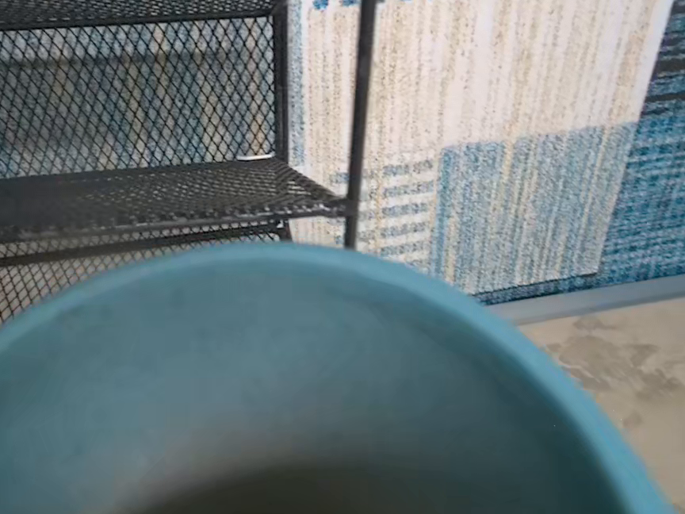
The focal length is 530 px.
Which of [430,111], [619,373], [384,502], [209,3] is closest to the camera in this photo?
[384,502]

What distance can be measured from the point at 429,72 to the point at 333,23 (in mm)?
64

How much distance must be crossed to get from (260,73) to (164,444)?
22.8 cm

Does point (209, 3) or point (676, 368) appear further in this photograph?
point (676, 368)

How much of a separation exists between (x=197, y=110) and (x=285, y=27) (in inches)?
3.02

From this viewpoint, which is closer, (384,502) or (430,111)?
(384,502)

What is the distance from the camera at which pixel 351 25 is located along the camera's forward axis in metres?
0.27

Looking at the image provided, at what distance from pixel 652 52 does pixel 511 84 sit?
87 mm

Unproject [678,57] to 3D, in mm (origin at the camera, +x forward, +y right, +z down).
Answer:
(340, 197, -114)

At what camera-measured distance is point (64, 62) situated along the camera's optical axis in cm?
23.5

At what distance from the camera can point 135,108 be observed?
0.845ft

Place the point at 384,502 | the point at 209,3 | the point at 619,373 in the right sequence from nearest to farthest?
the point at 384,502 → the point at 209,3 → the point at 619,373

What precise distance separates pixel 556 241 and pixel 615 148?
0.07 m

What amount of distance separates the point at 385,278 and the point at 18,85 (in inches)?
9.85

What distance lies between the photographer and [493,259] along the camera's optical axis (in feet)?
1.28

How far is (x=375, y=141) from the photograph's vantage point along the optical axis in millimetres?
315

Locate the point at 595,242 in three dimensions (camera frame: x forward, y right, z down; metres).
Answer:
(0.408, 0.172, -0.013)

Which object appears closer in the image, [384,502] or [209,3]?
[384,502]

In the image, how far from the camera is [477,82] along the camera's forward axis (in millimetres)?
311

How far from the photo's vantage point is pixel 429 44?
29.0 centimetres

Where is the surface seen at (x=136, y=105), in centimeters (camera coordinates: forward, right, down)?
(25.7, -10.7, -7.4)

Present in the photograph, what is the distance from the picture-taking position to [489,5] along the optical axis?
28.7 cm

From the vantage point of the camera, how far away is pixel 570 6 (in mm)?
301
